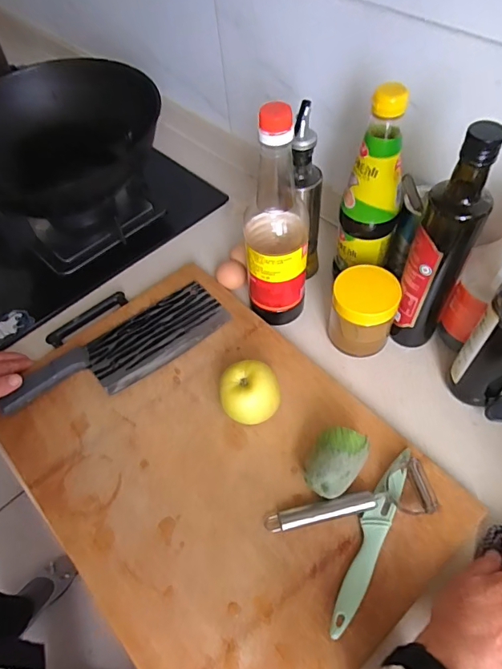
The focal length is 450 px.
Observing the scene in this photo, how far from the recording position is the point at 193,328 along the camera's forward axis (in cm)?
61.1

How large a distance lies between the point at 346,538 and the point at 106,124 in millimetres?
704

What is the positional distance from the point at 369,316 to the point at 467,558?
0.867 feet

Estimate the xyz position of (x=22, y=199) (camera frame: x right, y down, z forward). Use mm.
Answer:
(-291, -172, 583)

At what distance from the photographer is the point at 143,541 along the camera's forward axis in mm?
453

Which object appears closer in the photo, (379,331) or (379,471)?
(379,471)

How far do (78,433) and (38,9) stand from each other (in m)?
1.14

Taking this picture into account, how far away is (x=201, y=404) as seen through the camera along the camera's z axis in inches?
21.31

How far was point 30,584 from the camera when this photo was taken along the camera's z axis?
1.10 metres

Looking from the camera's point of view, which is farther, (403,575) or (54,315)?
(54,315)

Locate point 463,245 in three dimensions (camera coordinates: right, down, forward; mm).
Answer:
(218, -91, 471)

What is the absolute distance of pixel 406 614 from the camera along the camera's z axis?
1.332 ft

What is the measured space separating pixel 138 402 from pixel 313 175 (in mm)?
352

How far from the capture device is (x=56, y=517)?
1.557 feet

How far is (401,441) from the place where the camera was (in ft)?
1.65

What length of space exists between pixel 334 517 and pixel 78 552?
0.26 meters

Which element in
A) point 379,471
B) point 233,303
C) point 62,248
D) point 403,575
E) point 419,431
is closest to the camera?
point 403,575

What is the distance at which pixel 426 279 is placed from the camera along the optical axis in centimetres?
49.8

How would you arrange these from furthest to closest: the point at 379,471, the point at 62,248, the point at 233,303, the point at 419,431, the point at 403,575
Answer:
the point at 62,248, the point at 233,303, the point at 419,431, the point at 379,471, the point at 403,575

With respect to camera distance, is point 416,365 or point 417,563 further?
point 416,365

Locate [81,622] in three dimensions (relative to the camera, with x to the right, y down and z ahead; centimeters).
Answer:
(-39.8, 67.6, 103.8)

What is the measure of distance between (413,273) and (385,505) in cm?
24.9

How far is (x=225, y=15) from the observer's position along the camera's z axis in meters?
0.70
